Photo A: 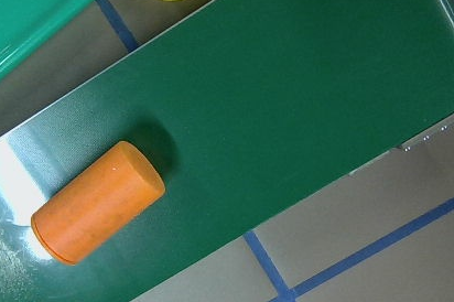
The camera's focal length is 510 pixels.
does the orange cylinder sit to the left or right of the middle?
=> Left.
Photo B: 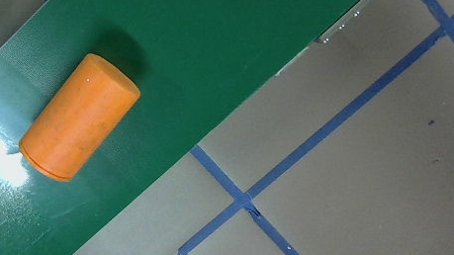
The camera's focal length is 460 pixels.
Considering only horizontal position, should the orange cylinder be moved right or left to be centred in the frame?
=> Right.
